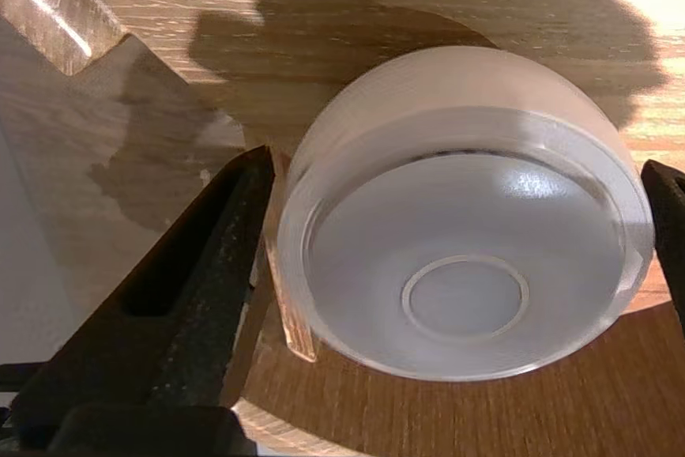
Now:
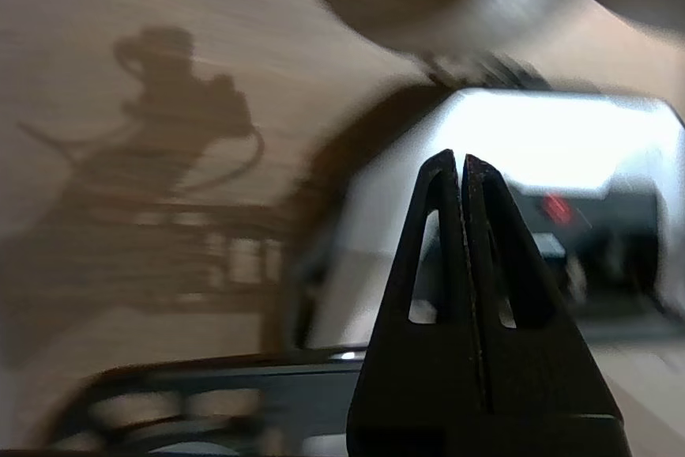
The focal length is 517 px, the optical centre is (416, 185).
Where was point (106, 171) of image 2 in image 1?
[98, 118]
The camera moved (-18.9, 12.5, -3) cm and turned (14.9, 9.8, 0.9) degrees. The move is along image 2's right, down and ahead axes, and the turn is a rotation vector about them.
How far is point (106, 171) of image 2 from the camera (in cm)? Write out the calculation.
Match in image 1: (98, 118)
Lens distortion: small
Without the rotation = (98, 118) rotated by (-14.9, -9.8, -0.9) degrees = (-41, 260)
Parallax in x = -41 - 106 = -147 px
Pixels from centre = -41 - 416 = -457 px
Depth = (focal length * move right - pixels from centre * move ahead) / parallax = (517 * (-18.9) - (-457) * (-3)) / (-147) = (-9771.3 - 1371) / (-147) = -11142.3 / (-147) = 75.8 cm
